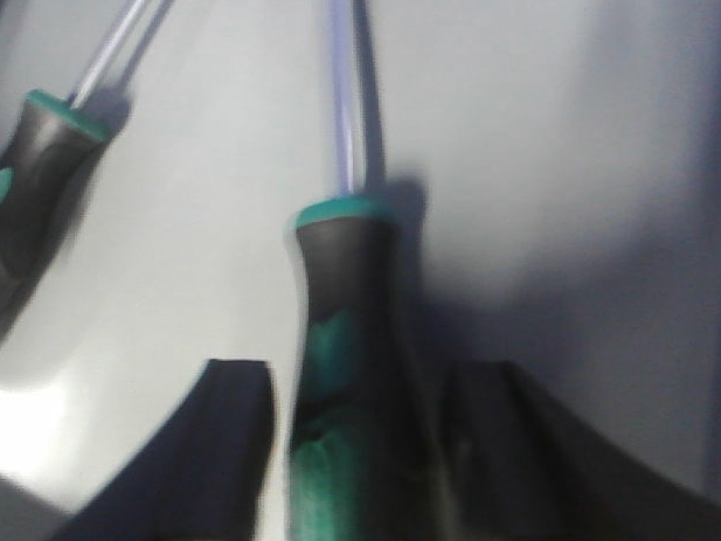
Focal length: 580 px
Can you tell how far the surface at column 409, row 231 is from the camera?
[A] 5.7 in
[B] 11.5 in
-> [A] 5.7 in
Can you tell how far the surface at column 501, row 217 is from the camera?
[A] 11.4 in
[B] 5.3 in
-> [B] 5.3 in
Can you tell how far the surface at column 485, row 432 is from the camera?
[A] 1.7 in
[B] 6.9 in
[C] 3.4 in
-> [C] 3.4 in
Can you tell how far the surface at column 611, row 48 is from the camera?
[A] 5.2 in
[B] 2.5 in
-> [A] 5.2 in
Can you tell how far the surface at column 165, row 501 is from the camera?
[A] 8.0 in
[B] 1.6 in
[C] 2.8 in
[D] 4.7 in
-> [C] 2.8 in
